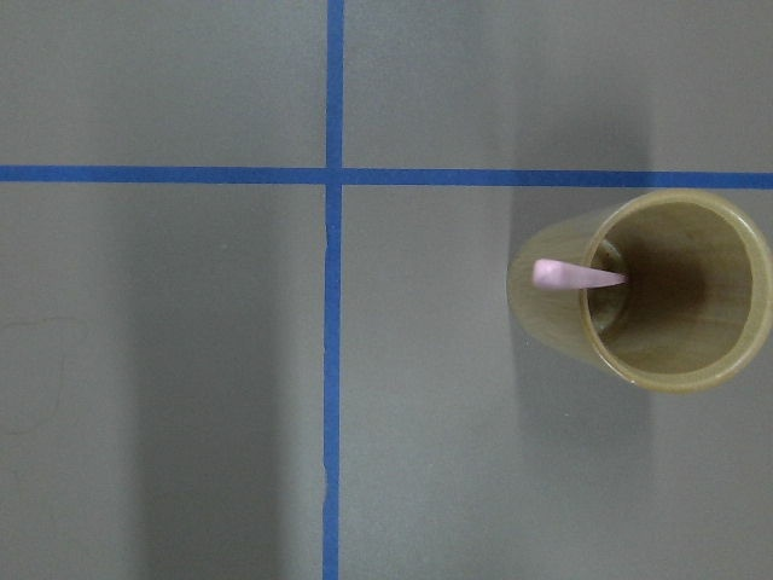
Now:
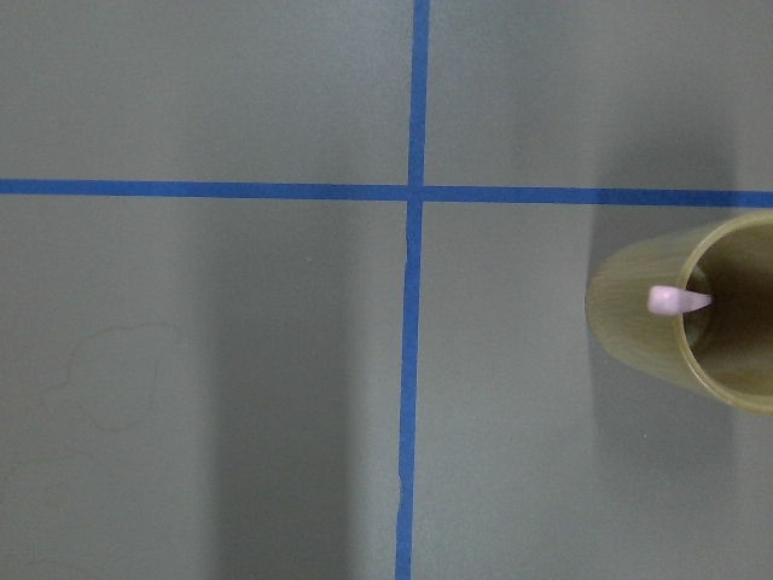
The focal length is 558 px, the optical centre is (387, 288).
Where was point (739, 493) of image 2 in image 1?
[657, 467]
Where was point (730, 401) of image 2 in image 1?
[632, 380]
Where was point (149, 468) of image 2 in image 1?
[60, 470]
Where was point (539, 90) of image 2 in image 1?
[457, 69]
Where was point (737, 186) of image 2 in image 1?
[651, 167]
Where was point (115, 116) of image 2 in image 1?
[8, 95]
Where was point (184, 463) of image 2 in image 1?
[97, 463]
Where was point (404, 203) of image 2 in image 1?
[322, 186]
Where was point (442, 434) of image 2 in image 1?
[367, 422]
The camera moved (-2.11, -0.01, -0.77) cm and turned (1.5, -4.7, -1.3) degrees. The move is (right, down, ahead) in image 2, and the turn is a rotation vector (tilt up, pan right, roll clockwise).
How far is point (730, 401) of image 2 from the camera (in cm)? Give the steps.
Match in image 1: (632, 380)
Lens distortion: small
Without the rotation = (632, 380) rotated by (-1.5, 4.7, 1.3) degrees = (688, 406)
Shift in x = 688 - 730 = -42 px
Pixels from centre = 688 - 387 = 301 px
Depth = (focal length * move right - pixels from centre * move ahead) / shift = (558 * (-2.11) - 301 * (-0.77)) / (-42) = (-1177.38 - (-231.77)) / (-42) = -945.61 / (-42) = 22.5 cm
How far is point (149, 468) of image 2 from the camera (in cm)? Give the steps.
Match in image 1: (60, 470)
Lens distortion: small
Without the rotation = (60, 470) rotated by (-1.5, 4.7, 1.3) degrees = (112, 471)
Shift in x = 112 - 149 = -37 px
Pixels from centre = 112 - 387 = -275 px
Depth = (focal length * move right - pixels from centre * move ahead) / shift = (558 * (-2.11) - (-275) * (-0.77)) / (-37) = (-1177.38 - 211.75) / (-37) = -1389.13 / (-37) = 37.5 cm
